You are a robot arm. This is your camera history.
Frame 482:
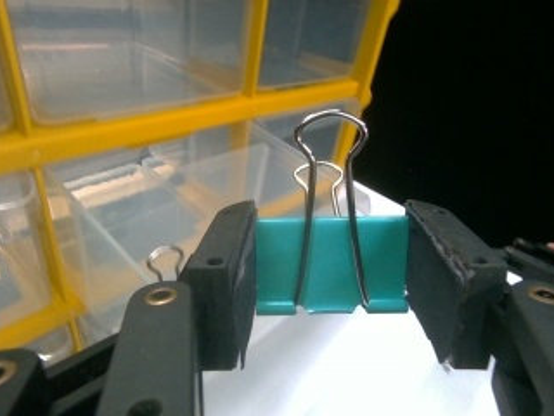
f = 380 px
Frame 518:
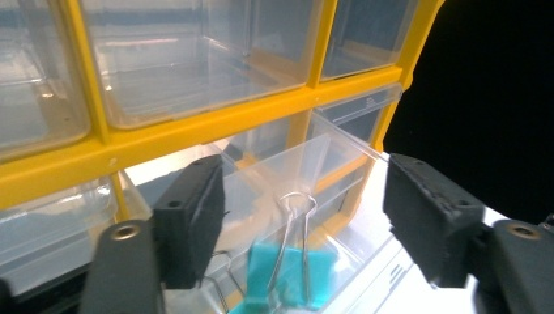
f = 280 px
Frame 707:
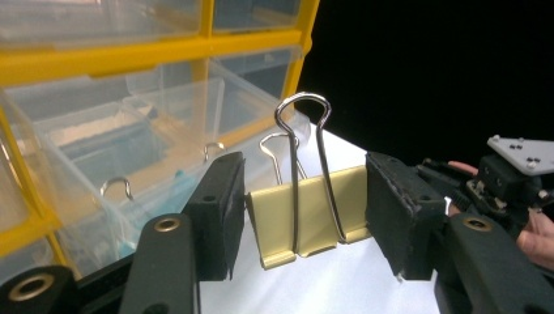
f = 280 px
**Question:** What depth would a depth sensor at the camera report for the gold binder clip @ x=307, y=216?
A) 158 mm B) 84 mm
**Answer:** B

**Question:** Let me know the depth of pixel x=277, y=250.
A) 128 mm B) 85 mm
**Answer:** B

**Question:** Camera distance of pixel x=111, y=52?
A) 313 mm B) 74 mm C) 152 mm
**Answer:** C

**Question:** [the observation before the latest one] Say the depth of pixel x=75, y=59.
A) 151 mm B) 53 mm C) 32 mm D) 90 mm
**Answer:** D

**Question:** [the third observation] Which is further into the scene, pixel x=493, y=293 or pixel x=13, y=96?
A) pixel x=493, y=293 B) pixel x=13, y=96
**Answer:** B

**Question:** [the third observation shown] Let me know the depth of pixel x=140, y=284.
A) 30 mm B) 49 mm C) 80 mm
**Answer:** B

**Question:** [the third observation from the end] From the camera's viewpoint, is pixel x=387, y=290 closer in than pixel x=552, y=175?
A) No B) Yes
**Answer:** B

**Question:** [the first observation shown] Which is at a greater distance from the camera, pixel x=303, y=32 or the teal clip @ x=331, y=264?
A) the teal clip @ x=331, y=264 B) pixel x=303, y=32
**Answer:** B

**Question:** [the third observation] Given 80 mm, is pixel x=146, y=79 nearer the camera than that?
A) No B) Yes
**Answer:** A

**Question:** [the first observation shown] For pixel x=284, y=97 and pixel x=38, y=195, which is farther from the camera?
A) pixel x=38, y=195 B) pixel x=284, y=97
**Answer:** B

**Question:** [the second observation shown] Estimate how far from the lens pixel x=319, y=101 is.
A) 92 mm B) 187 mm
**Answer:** B

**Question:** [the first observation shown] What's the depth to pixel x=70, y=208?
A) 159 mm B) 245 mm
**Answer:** A

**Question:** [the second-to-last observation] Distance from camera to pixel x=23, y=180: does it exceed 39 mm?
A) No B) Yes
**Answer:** B

